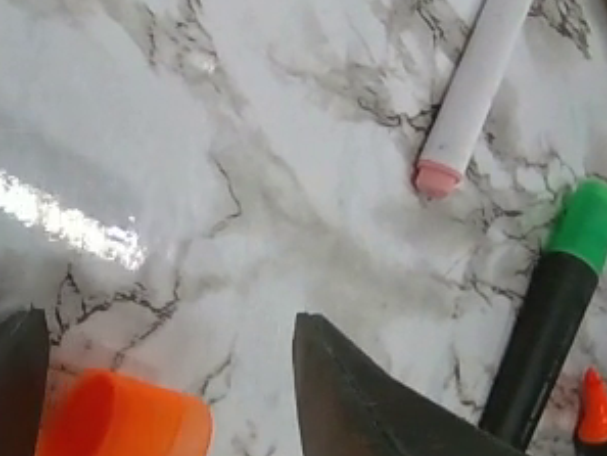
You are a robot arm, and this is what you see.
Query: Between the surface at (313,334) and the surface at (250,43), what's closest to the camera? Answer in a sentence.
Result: Measured from the camera, the closer of the surface at (313,334) and the surface at (250,43) is the surface at (313,334).
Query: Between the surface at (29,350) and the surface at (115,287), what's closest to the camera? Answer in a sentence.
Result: Measured from the camera, the closer of the surface at (29,350) and the surface at (115,287) is the surface at (29,350).
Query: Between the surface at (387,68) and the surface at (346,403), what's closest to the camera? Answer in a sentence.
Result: Measured from the camera, the closer of the surface at (387,68) and the surface at (346,403) is the surface at (346,403).
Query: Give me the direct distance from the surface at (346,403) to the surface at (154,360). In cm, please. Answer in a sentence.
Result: A straight line from the surface at (346,403) to the surface at (154,360) would be 7.9 cm long.
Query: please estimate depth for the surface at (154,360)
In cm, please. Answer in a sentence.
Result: The z-distance from the camera to the surface at (154,360) is 17.2 cm.
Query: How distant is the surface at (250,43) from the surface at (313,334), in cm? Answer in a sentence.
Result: The surface at (250,43) lies at a distance from the surface at (313,334) of about 7.7 cm.
